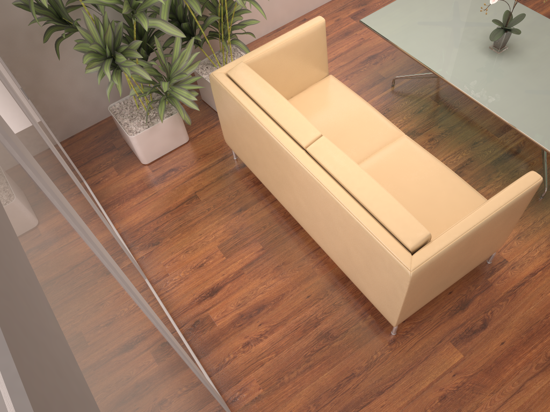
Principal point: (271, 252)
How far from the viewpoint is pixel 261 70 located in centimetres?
304

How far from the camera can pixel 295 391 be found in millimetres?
2670

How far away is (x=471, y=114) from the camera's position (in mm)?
3594

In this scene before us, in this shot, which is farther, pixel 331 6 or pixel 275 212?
pixel 331 6

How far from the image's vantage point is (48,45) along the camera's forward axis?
331 cm

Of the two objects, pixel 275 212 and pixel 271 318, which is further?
pixel 275 212

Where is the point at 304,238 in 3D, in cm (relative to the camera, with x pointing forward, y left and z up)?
(318, -22, 9)

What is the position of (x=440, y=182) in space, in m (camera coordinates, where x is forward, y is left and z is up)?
(2.78, -0.99, 0.41)

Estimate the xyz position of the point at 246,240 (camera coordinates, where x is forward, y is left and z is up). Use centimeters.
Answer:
(322, 17, 8)

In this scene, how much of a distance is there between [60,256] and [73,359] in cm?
29

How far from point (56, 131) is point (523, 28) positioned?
3.52 m

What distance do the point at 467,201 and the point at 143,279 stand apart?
1.87m

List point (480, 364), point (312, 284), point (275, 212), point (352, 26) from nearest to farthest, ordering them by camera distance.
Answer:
1. point (480, 364)
2. point (312, 284)
3. point (275, 212)
4. point (352, 26)

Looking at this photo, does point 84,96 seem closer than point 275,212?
No

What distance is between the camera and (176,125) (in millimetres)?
3553

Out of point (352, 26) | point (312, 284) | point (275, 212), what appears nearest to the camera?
point (312, 284)

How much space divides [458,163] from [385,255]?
5.13ft

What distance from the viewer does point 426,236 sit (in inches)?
84.5

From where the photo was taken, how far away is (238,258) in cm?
315

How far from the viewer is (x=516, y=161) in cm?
333

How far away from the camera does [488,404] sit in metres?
2.53

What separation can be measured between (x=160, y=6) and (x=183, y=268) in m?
1.66

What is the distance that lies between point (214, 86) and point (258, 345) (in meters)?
1.63
